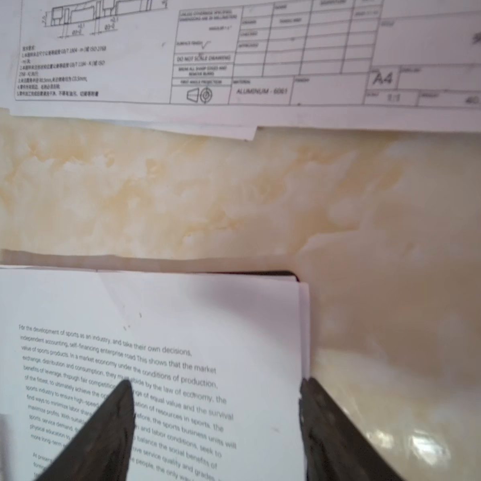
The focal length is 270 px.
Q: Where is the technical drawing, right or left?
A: Left
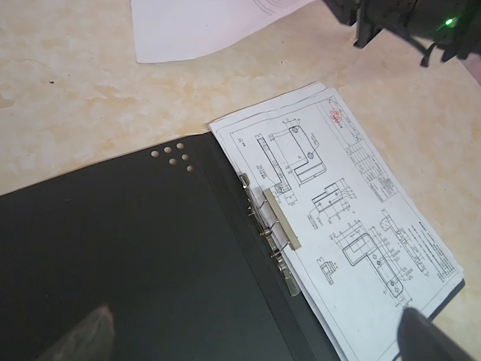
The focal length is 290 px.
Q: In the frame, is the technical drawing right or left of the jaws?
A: Right
